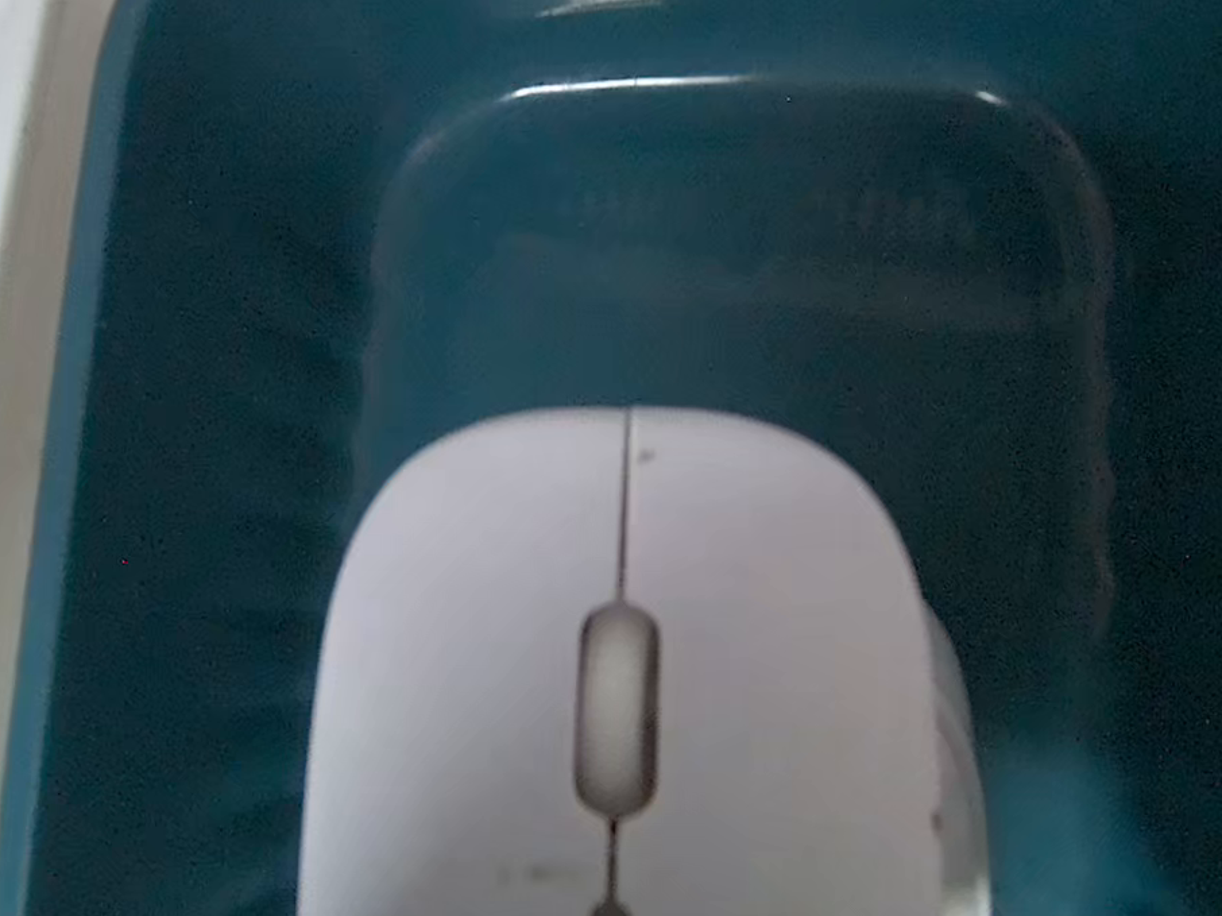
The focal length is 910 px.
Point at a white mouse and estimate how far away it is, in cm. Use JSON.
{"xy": [623, 886], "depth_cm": 7.3}
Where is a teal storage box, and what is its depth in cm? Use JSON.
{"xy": [857, 66], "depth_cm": 16.2}
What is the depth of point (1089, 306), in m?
0.16
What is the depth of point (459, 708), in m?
0.08
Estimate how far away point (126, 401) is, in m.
0.12
